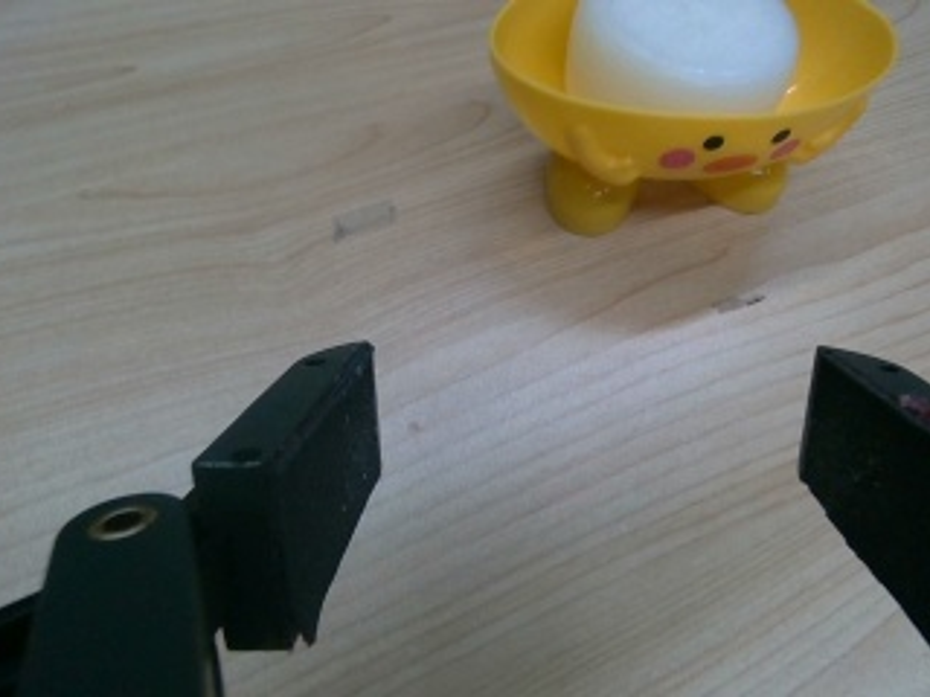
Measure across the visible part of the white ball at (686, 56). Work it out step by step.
Real span ≈ 6.4 cm
Edge pixels: (568, 56), (797, 56)
Span in pixels = 797 - 568 = 229 px
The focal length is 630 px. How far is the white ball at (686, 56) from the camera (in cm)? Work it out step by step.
Depth = focal length · real span / span in pixels = 630 · 6.4 / 229 = 17.6 cm
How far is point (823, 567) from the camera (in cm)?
16.7
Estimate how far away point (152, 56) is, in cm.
23.4
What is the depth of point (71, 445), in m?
0.162
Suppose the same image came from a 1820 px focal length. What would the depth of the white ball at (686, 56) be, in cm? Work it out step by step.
Depth = focal length · real span / span in pixels = 1820 · 6.4 / 229 = 50.9 cm
